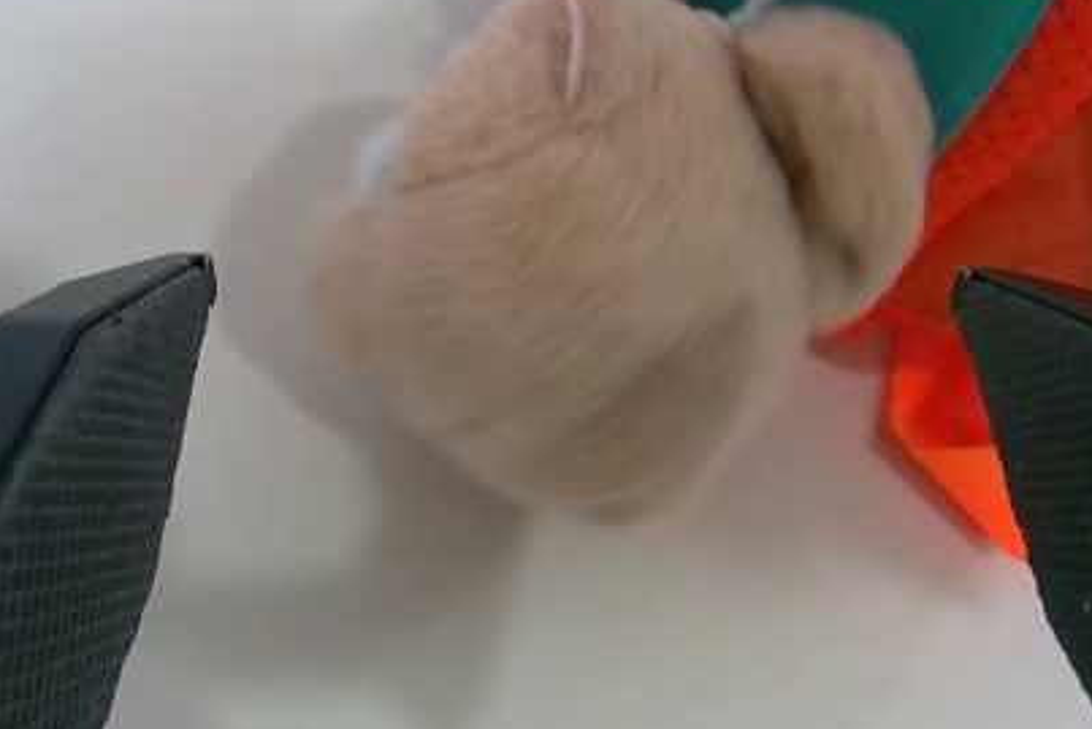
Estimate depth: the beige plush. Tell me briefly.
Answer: Roughly 4.8 inches.
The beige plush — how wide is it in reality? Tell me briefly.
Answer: 2.9 inches wide.
